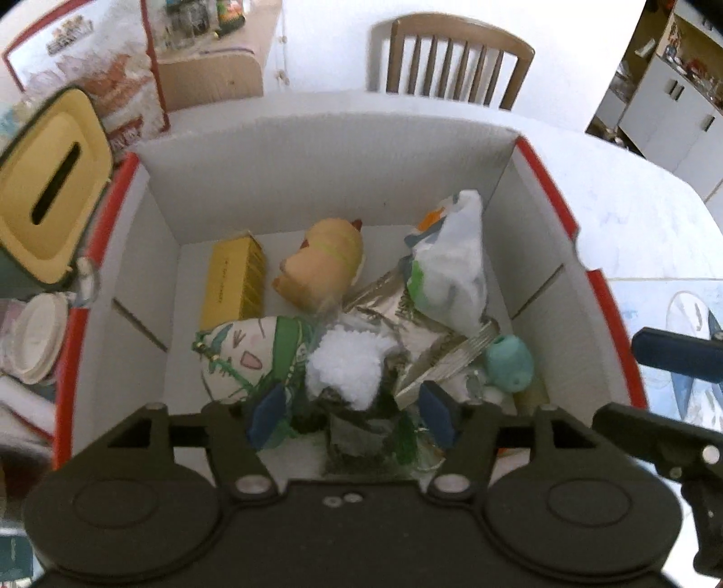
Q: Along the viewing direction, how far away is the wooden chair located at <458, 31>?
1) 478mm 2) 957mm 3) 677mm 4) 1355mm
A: 3
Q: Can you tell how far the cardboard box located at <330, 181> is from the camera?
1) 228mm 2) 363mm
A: 1
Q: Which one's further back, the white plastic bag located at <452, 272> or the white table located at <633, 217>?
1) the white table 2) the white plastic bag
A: 1
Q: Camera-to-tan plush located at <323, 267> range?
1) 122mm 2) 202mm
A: 2
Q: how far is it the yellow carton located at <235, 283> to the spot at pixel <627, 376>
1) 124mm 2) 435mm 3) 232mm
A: 3
